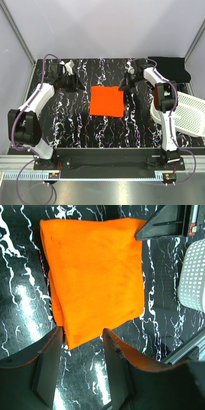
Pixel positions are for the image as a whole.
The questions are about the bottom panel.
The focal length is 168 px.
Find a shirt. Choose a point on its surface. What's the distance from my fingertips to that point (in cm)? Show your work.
Where the fingertips would meet: pixel (82, 331), depth ~ 14.9 cm
Shirt: pixel (96, 274), depth ~ 29.6 cm
Ahead = object depth - fingertip depth = 29.6 - 14.9 = 14.7 cm
Right of the fingertips ~ 2.4 cm
Down from the fingertips ~ -8.2 cm
Total distance = sqrt(ahead**2 + right**2 + down**2) = sqrt(14.7**2 + 2.4**2 + (-8.2)**2) = 17.0 cm
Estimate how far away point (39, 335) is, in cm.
28.8
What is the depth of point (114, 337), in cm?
11.5
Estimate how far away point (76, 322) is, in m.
0.290
